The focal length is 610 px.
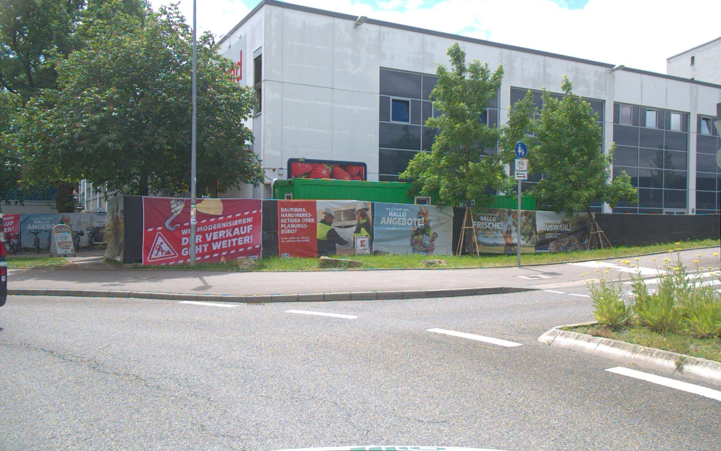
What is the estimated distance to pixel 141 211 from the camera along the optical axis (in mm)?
17792

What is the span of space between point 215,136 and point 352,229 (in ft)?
18.4

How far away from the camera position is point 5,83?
33.6 meters

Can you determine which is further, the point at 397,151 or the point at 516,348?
the point at 397,151

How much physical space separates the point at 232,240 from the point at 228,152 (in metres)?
2.59

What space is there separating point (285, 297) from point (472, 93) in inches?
552

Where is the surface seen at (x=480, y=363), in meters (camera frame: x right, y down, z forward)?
(1.21, 1.44, 6.48)

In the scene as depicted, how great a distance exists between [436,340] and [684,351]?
2.80 meters

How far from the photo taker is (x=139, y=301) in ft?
39.3

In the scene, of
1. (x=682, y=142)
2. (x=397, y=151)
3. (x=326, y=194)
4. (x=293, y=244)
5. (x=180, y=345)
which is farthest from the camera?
(x=682, y=142)

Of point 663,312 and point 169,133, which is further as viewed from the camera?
point 169,133

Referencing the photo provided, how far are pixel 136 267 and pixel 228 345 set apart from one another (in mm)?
10999

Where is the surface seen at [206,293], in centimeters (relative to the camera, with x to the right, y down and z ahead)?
(-324, 138, 1225)

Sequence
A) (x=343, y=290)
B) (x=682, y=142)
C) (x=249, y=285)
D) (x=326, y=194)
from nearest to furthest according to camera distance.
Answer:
(x=343, y=290)
(x=249, y=285)
(x=326, y=194)
(x=682, y=142)

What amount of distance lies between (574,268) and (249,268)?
8611 mm

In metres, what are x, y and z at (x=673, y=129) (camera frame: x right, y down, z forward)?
(19.71, -5.62, 38.87)

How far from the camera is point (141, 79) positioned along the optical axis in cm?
1752

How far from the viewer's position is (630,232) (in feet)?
90.6

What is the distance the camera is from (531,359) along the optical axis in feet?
21.9

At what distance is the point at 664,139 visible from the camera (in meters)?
38.5

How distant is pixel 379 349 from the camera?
731cm

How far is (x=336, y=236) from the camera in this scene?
2033cm

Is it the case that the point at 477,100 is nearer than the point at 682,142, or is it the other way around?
the point at 477,100
